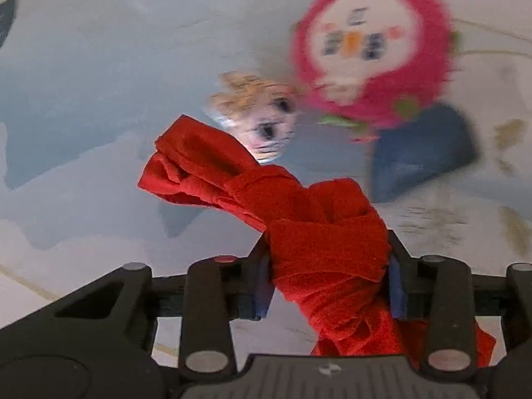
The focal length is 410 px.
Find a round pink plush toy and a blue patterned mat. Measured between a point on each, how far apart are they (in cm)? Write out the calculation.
Round pink plush toy: pixel (377, 55), depth ≈ 21.2 cm
Blue patterned mat: pixel (101, 83), depth ≈ 27.6 cm
Gap across the image ≈ 19.6 cm
Depth gap = 27.6 - 21.2 = 6.4 cm
Distance = sqrt(gap across the image^2 + depth gap^2) = sqrt(19.6^2 + 6.4^2) = 20.6 cm
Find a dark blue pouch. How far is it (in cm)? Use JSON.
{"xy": [421, 154], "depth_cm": 26.2}
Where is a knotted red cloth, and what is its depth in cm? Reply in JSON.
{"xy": [278, 198], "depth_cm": 13.7}
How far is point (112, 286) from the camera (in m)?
0.08
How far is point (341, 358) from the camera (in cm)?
6.1
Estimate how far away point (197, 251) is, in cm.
22.3
